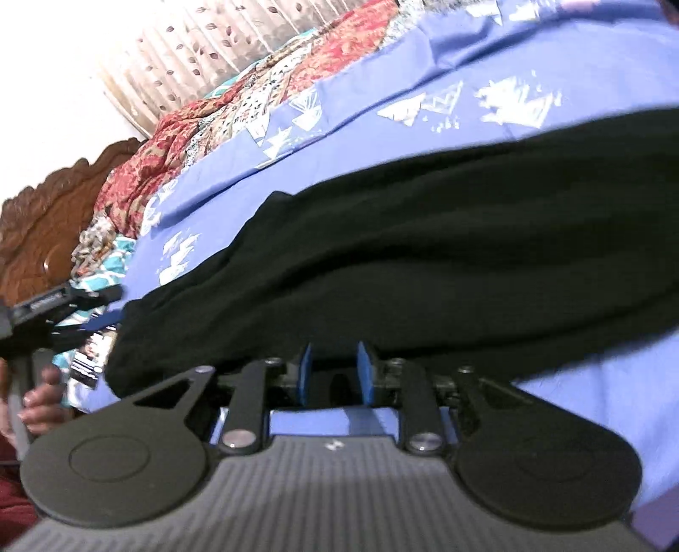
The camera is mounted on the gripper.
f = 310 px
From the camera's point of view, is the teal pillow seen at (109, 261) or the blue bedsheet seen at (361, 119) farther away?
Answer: The teal pillow, I'd say.
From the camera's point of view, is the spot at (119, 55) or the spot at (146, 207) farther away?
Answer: The spot at (119, 55), I'd say.
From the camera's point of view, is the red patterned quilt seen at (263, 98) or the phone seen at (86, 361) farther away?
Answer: The red patterned quilt, I'd say.
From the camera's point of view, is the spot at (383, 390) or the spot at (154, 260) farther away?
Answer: The spot at (154, 260), I'd say.
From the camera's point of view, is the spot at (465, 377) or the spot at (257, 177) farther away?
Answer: The spot at (257, 177), I'd say.
